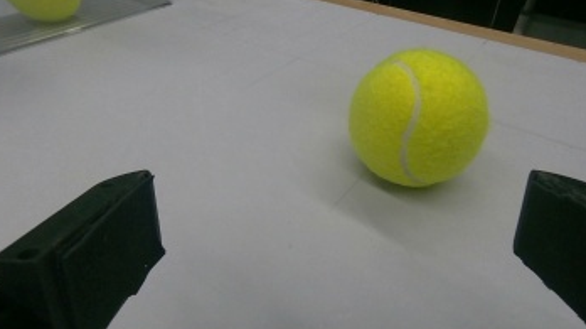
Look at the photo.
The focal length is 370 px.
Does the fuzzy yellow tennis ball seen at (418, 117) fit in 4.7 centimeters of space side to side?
No.
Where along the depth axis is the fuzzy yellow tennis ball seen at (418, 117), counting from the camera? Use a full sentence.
The depth of the fuzzy yellow tennis ball seen at (418, 117) is 15.2 centimeters.
